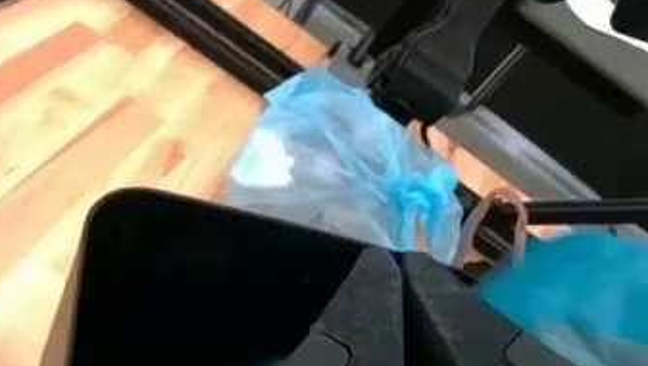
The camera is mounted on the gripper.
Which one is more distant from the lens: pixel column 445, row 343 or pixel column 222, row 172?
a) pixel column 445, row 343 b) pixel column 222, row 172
b
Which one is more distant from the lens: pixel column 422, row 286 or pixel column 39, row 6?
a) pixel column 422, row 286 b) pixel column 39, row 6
b
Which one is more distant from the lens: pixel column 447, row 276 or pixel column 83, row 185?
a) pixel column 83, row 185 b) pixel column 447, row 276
a
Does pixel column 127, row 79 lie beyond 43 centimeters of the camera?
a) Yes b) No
a
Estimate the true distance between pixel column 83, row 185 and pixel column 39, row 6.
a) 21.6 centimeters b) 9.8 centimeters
a
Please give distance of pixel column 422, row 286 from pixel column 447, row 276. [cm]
0.7 centimeters
